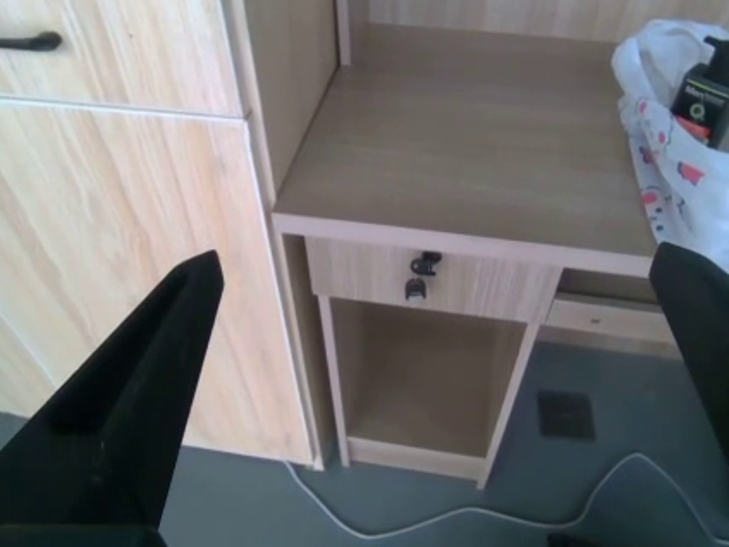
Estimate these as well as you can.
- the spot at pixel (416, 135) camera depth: 25.1 inches
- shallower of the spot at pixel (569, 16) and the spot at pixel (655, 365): the spot at pixel (569, 16)
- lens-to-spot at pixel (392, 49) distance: 29.9 inches
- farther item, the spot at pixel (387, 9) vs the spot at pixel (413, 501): the spot at pixel (413, 501)
